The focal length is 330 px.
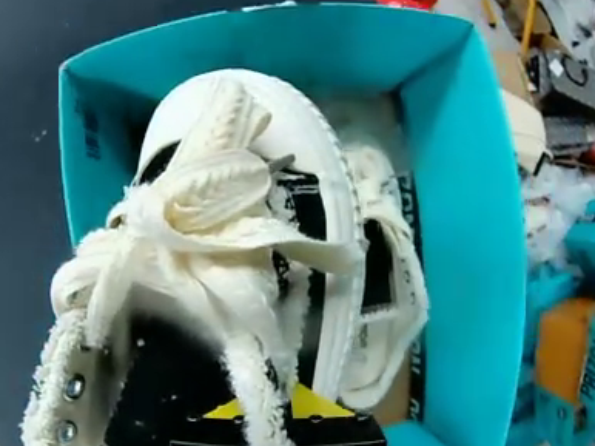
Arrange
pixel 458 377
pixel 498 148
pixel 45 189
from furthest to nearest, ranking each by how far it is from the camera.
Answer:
pixel 45 189, pixel 458 377, pixel 498 148

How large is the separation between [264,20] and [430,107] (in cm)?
16.6

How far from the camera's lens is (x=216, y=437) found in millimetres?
67

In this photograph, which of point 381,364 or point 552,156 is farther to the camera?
point 552,156

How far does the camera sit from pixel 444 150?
257mm

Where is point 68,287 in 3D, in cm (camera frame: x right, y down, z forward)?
(-7.5, 1.9, 8.6)

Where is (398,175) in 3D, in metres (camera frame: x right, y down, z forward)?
(0.101, -0.050, 0.315)

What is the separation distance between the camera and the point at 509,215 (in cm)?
19.7

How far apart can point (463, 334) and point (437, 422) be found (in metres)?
0.123

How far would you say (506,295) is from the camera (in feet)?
0.670

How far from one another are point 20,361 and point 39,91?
0.342 m

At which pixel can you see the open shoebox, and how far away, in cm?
(466, 212), 24.1 cm

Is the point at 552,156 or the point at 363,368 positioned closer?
the point at 363,368

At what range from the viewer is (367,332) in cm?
29.9

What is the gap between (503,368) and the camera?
20.5 cm

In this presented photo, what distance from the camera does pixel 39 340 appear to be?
28.1cm

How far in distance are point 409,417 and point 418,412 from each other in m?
0.019

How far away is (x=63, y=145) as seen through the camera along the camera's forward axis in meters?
0.149
